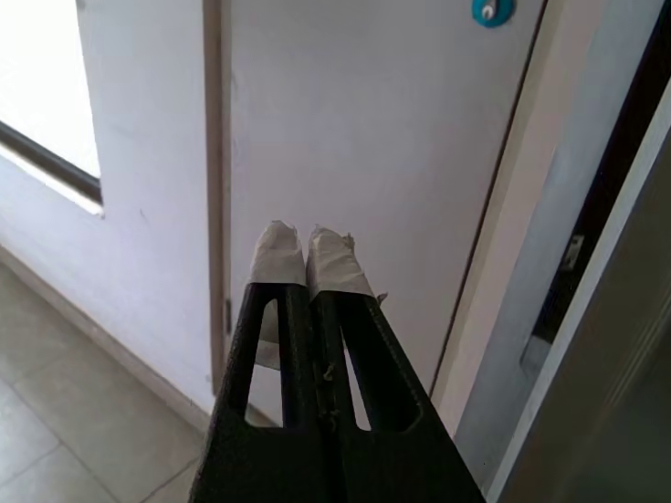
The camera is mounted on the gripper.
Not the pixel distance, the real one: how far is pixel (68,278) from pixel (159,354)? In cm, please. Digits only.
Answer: 47.1
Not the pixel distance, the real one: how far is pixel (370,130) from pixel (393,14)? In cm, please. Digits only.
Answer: 17.3
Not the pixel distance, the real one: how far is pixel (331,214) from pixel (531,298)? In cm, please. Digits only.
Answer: 48.4
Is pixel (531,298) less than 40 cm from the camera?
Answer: no
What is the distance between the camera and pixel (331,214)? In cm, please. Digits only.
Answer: 105.4
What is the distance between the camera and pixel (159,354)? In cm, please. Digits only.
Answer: 163.8
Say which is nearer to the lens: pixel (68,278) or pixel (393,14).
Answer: pixel (393,14)
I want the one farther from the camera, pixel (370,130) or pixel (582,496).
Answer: pixel (370,130)
